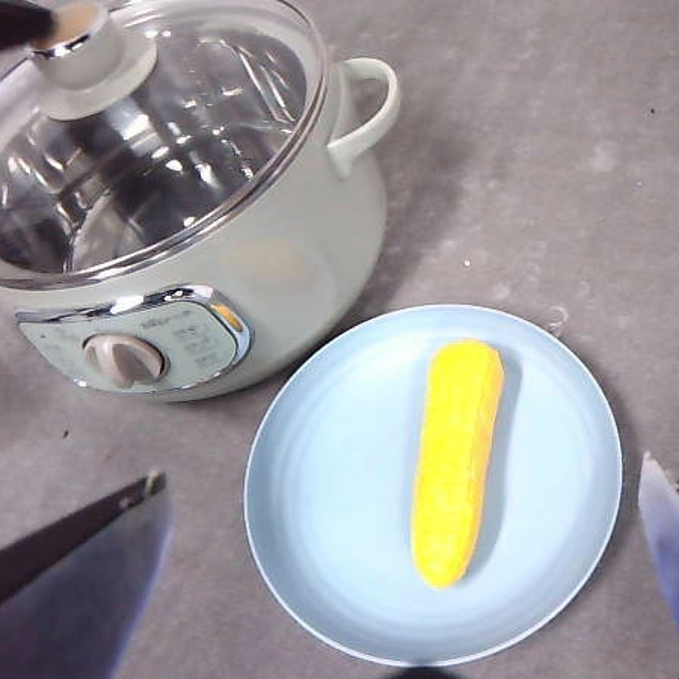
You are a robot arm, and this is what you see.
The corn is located 21.0 cm from the end effector's fingertips.
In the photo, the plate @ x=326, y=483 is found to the left of the gripper.
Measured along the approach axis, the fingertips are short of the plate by 21.6 cm.
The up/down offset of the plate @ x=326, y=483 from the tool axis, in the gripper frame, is 13.1 cm down.
